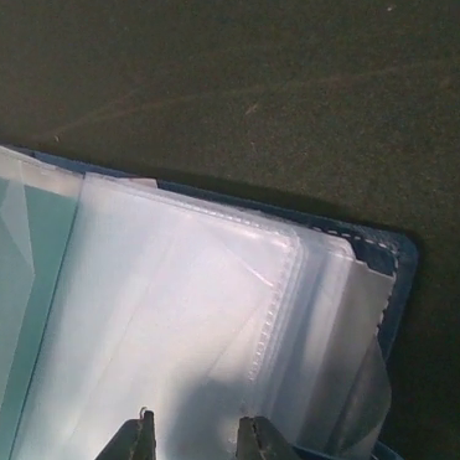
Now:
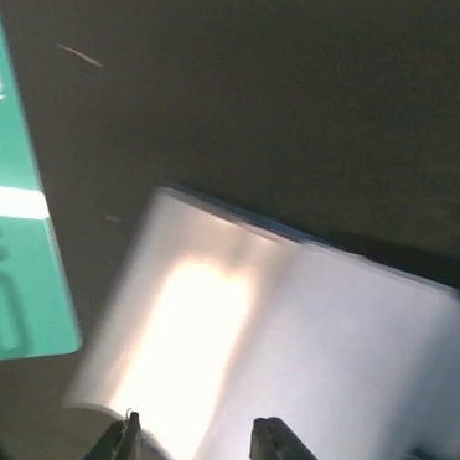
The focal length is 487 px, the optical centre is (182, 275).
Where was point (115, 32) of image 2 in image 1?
out of view
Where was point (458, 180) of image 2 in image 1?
[271, 62]
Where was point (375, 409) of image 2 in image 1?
[185, 388]
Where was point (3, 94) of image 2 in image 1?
out of view
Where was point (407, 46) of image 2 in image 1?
out of view
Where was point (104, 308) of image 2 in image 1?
out of view
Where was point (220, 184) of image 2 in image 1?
out of view
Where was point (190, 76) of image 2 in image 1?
out of view
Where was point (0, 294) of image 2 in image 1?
out of view
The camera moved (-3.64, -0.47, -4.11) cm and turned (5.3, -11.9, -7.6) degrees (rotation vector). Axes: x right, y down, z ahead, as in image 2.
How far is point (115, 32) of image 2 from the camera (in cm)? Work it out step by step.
Match in image 1: out of view, so can't triangulate
Depth ≈ 26.5 cm
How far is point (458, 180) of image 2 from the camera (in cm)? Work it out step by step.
Match in image 1: (271, 62)
Lens distortion: small
Corrected for the turn = (271, 62) rotated by (-5.3, 11.9, 7.6) degrees = (402, 122)
Parallax in y = 122 - 180 = -58 px
Pixels from centre = 122 - 275 = -153 px
Depth = (focal length * move down - pixels from centre * move ahead) / parallax = (487 * (-0.47) - (-153) * (-4.11)) / (-58) = (-228.89 - 628.83) / (-58) = -857.72 / (-58) = 14.8 cm
